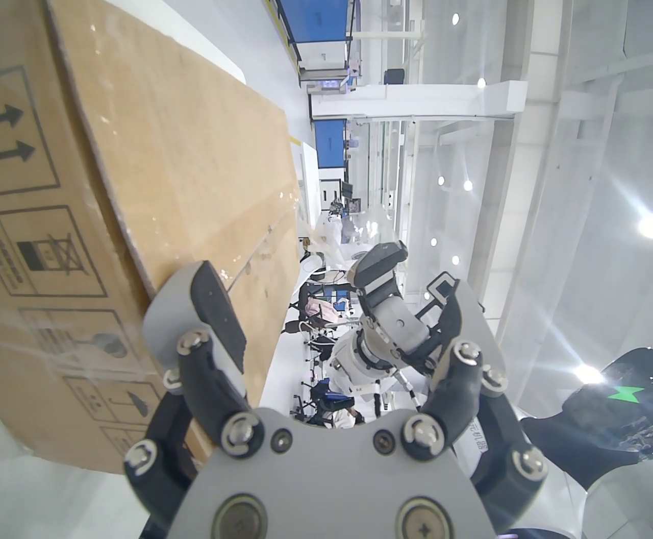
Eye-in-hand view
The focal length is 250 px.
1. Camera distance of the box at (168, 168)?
approx. 0.10 m
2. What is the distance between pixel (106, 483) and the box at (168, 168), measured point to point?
approx. 0.33 m
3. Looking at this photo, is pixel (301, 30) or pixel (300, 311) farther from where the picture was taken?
pixel (301, 30)
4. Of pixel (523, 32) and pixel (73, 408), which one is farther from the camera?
pixel (523, 32)
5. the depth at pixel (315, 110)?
approx. 6.87 m
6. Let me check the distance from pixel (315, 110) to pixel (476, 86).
approx. 4.43 m
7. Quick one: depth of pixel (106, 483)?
approx. 0.22 m
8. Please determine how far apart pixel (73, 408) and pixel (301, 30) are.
approx. 5.55 m
